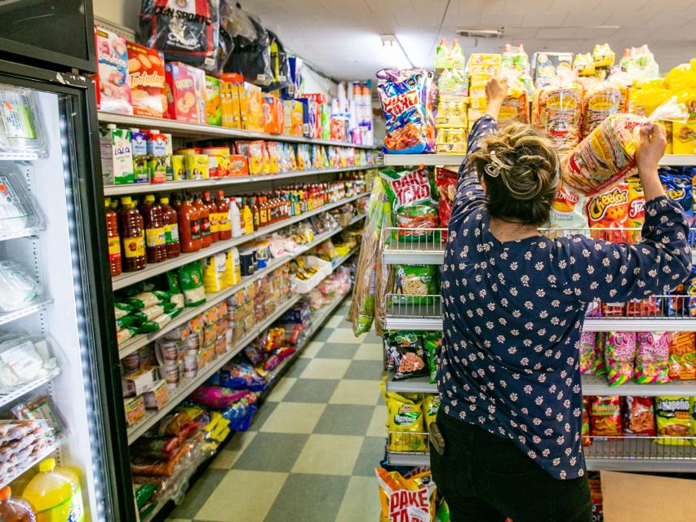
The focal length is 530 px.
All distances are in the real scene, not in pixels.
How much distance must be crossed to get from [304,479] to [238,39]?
324cm

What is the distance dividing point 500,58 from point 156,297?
2080 millimetres

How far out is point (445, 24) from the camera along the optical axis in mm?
5924

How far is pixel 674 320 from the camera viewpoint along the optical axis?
2.14 m

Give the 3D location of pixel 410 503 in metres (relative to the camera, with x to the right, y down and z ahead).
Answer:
(0.28, 1.07, 2.35)

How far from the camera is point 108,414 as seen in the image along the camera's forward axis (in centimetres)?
180

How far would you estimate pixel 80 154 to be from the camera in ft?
5.43

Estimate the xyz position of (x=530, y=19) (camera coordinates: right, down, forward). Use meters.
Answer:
(1.98, -2.62, 5.80)

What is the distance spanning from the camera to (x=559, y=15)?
5645 mm

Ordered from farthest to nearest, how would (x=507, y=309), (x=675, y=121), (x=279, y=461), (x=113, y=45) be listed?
(x=279, y=461), (x=113, y=45), (x=675, y=121), (x=507, y=309)

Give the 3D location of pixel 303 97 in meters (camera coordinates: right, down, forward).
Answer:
(-0.47, -1.73, 5.65)

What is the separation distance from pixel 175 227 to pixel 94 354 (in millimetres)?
1271

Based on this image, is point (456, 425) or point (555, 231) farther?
point (555, 231)

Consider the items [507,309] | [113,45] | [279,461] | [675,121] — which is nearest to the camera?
[507,309]

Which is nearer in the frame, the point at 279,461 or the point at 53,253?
the point at 53,253

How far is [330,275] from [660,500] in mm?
4975

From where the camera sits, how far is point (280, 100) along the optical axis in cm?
461

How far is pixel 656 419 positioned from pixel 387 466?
4.05 ft

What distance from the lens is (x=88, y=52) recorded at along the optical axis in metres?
1.61

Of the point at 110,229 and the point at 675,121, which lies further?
the point at 110,229

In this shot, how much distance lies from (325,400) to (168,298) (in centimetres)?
186

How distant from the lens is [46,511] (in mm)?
1769

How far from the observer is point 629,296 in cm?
146
